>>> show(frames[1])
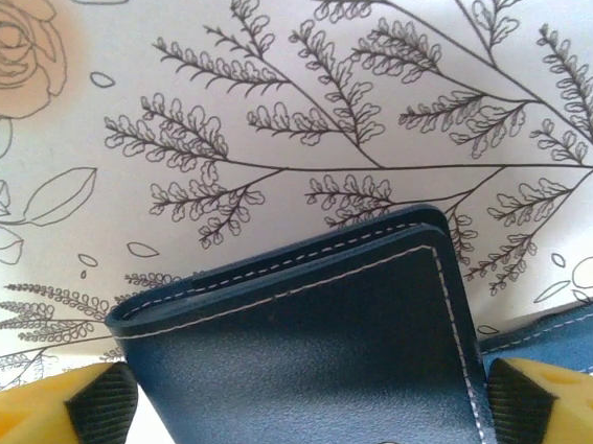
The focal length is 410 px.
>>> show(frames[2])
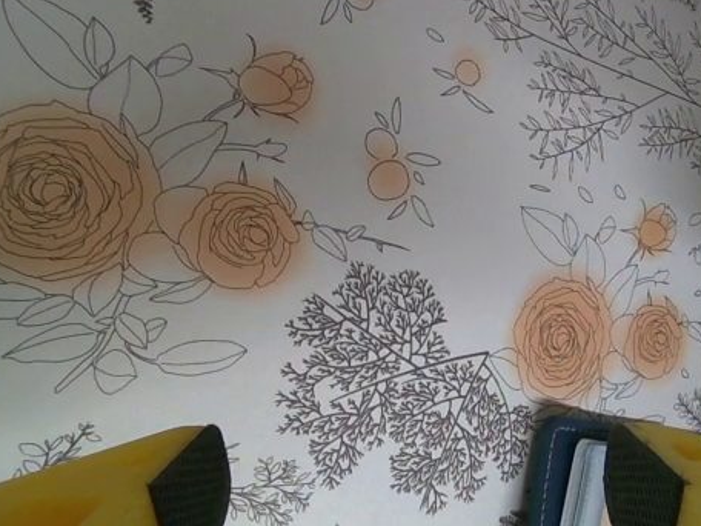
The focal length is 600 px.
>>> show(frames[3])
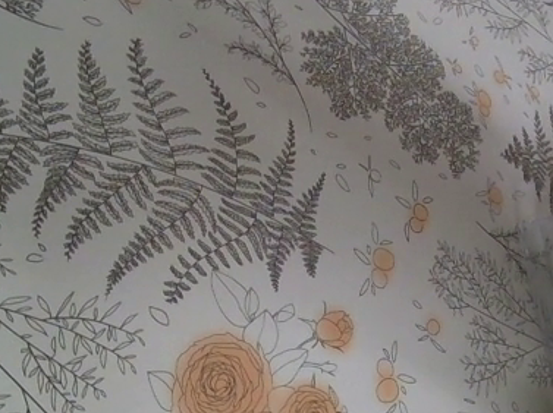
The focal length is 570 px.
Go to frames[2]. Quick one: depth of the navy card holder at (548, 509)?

17.7 cm

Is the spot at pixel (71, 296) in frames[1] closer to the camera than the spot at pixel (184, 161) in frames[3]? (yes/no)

yes

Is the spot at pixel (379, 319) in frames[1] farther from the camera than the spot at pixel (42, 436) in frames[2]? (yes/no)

no

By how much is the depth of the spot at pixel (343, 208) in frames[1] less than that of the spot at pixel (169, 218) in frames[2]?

5.4 cm

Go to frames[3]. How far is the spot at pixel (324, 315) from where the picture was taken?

24.7 cm

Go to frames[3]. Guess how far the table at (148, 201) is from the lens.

22.4 cm

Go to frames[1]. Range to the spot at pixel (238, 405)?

8.8 cm

